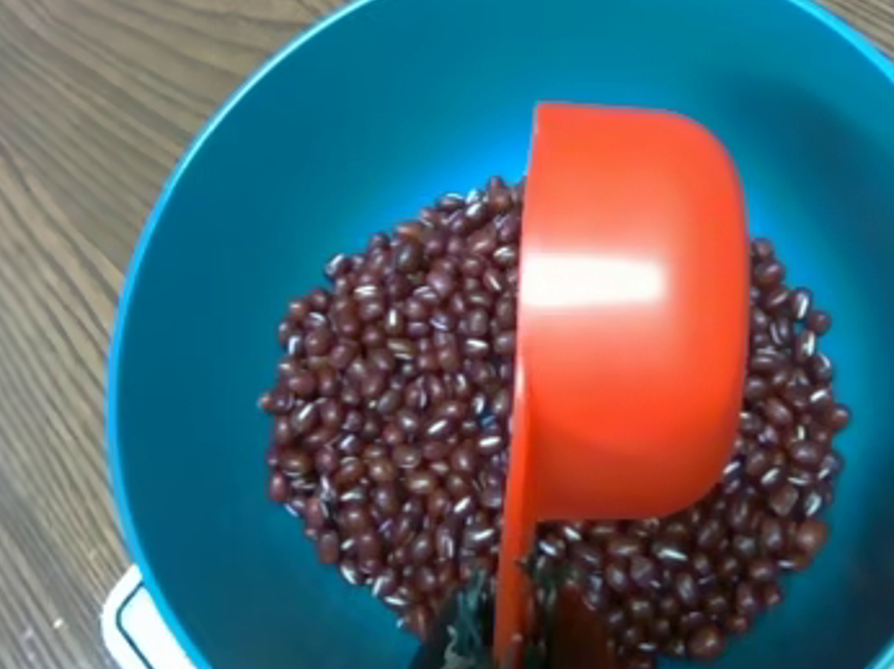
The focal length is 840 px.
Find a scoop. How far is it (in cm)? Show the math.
Pixel: (631, 352)
Endpoints: (516, 380), (740, 396)
Size in the image = sqrt((740 - 516)**2 + (396 - 380)**2) = 225 px
Real size ~ 2.9 cm
Distance = focal length * real size / size in the image = 840 * 2.9 / 225 = 10.8 cm
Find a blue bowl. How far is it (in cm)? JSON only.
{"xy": [378, 117], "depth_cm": 20.5}
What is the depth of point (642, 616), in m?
0.18
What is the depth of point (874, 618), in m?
0.14
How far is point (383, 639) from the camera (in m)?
0.18
